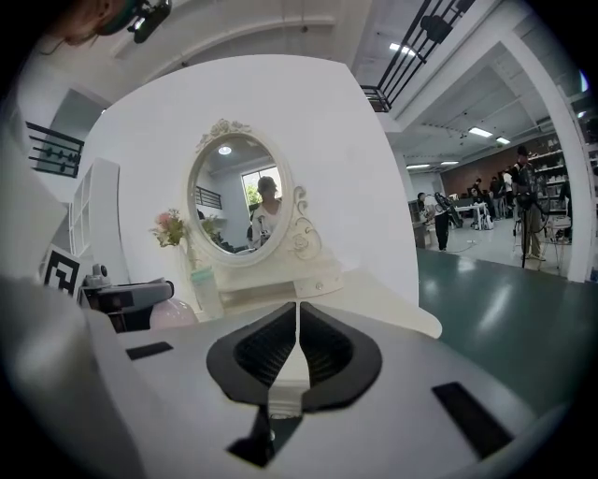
### Does the spot at pixel column 420, row 257 appear deeper in the image than the spot at pixel column 281, row 195? Write 1 for yes and 0 for no.
1

### Check if the spot at pixel column 405, row 239 is closer to camera than the spot at pixel column 410, row 166. Write 1 for yes and 0 for no.
1

### Along the viewing direction, how far away is the spot at pixel column 181, row 233 in cm? Round it. Tell me briefly.
The spot at pixel column 181, row 233 appears at a camera distance of 52 centimeters.

